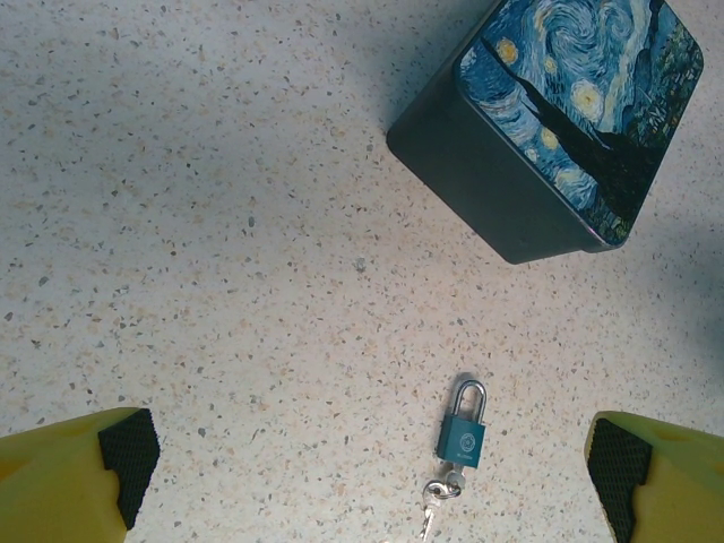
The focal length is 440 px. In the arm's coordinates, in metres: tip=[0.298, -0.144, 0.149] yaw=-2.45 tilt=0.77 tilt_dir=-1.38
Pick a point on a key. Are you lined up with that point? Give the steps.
Key: at (432, 505)
Spot straight below the gripper: (252, 386)
Offset right in the image: about 0.102 m
Offset up in the image: about -0.068 m
Image right, in the arm's axes = (cos(yaw), sin(yaw)) = (cos(-2.45), sin(-2.45)) = (-0.770, -0.638)
Image up, in the arm's axes = (-sin(yaw), cos(yaw)) = (0.638, -0.770)
Move = offset right * image right + offset up * image up = 0.102 * (-0.770, -0.638) + (-0.068) * (0.638, -0.770) = (-0.122, -0.013) m
Target = tip + move = (0.298, -0.144) + (-0.122, -0.013) = (0.176, -0.157) m
Length of the move = sqrt((-0.122)^2 + (-0.013)^2) = 0.123 m
Lined up (within 0.02 m)? 0.123 >= 0.02, so no
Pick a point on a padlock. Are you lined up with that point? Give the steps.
Padlock: at (463, 434)
Spot straight below the gripper: (252, 386)
Offset right in the image: about 0.116 m
Offset up in the image: about -0.029 m
Image right, in the arm's axes = (cos(yaw), sin(yaw)) = (cos(-2.45), sin(-2.45)) = (-0.770, -0.638)
Image up, in the arm's axes = (-sin(yaw), cos(yaw)) = (0.638, -0.770)
Move = offset right * image right + offset up * image up = 0.116 * (-0.770, -0.638) + (-0.029) * (0.638, -0.770) = (-0.108, -0.052) m
Target = tip + move = (0.298, -0.144) + (-0.108, -0.052) = (0.190, -0.196) m
Length of the move = sqrt((-0.108)^2 + (-0.052)^2) = 0.120 m
Lined up (within 0.02 m)? 0.120 >= 0.02, so no
